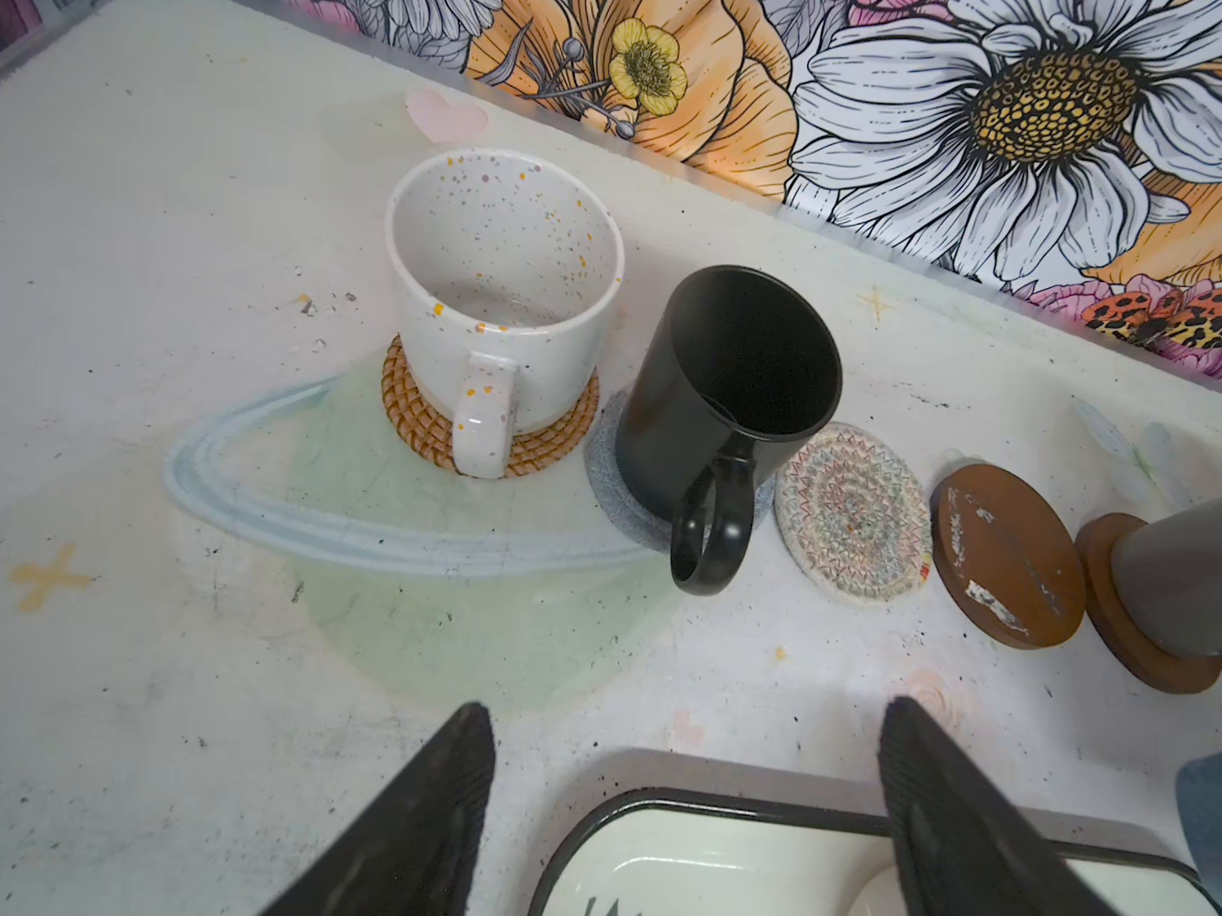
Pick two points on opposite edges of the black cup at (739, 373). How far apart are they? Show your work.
Actual span ≈ 12.1 cm
Opposite edges: (654, 513), (791, 290)
Span in pixels = √((791 - 654)² + (513 - 290)²) = 262 px
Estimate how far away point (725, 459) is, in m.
0.219
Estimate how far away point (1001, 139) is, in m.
0.413
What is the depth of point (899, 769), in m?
0.088
